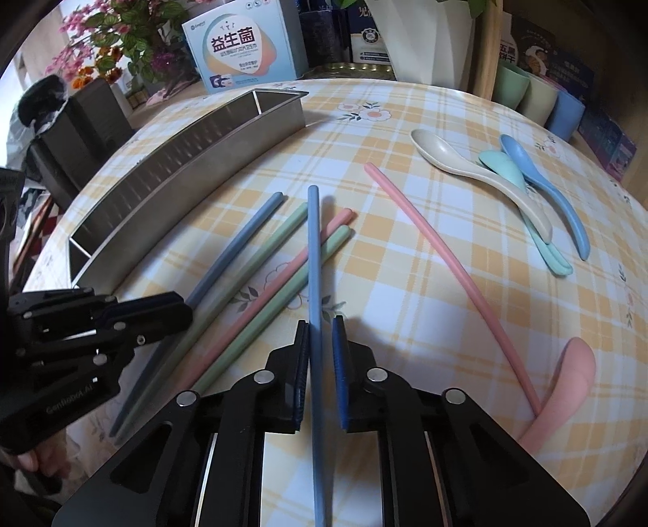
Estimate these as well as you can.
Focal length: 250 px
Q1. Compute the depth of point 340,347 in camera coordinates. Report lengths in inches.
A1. 3.8 in

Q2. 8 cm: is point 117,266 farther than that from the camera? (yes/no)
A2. yes

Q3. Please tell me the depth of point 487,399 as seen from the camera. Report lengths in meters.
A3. 0.097 m

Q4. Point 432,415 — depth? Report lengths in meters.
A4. 0.063 m

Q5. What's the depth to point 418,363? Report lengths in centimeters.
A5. 11.4 cm

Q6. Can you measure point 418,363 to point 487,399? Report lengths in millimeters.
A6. 46 mm

